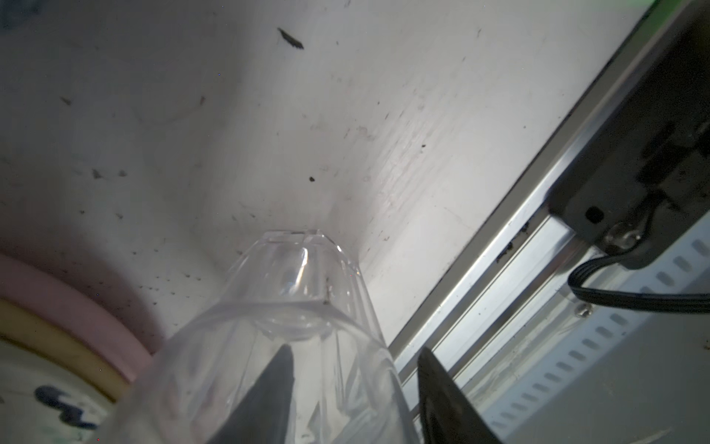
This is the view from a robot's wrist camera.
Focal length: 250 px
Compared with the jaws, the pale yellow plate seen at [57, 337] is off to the left.
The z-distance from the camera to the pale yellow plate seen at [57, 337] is 86 mm.
